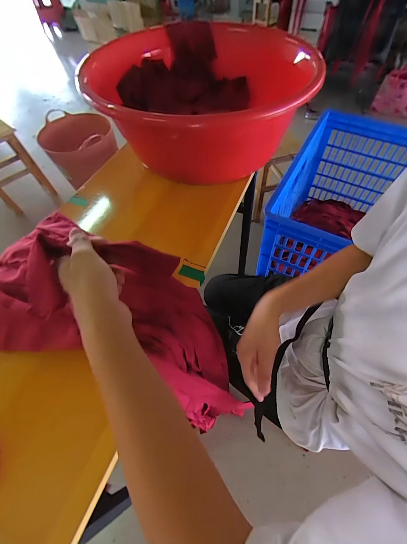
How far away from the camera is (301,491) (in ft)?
2.331

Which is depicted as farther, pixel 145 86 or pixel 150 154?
pixel 145 86

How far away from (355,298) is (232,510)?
0.948 feet

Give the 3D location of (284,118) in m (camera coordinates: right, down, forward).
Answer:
(0.165, -0.301, 0.474)

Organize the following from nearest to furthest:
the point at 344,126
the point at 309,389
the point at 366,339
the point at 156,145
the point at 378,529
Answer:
the point at 378,529 → the point at 366,339 → the point at 309,389 → the point at 156,145 → the point at 344,126

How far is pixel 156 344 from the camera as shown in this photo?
354 millimetres

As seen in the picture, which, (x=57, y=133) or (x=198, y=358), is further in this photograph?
(x=57, y=133)

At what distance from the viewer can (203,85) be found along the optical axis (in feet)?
2.397

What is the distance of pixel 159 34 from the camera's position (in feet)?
2.210

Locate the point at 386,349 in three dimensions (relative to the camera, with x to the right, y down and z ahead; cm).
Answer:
(20.0, 8.5, 23.6)

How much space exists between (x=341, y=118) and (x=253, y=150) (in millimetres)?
891

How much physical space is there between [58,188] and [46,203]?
0.604 ft

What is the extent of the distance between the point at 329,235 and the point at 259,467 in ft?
2.735

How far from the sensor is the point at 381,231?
316 mm

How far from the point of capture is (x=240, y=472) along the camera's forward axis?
786 mm

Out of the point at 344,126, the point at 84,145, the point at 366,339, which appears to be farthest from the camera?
the point at 84,145

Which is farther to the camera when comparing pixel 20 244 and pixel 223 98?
pixel 223 98

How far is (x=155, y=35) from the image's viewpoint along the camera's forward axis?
68.3cm

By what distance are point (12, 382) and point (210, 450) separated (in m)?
0.738

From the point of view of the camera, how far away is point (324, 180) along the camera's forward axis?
1.236 metres

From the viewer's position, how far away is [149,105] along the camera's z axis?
2.385 ft

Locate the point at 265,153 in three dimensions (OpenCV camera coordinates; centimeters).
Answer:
(14.8, -26.9, 55.0)

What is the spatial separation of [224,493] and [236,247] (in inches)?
41.78
